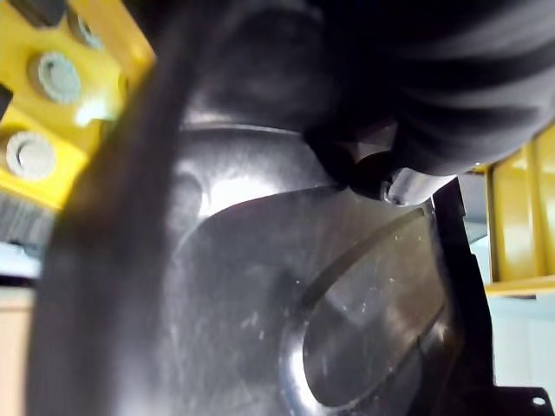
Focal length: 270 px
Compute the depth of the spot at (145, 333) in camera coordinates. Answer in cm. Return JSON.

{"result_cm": 7.4}

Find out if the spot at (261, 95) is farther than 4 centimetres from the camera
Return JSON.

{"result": true}

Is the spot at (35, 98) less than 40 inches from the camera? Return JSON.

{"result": true}

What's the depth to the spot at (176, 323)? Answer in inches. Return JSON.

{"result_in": 3.5}

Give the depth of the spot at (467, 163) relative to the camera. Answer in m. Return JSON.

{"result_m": 0.096}

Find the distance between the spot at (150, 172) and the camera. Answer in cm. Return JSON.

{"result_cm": 7.9}

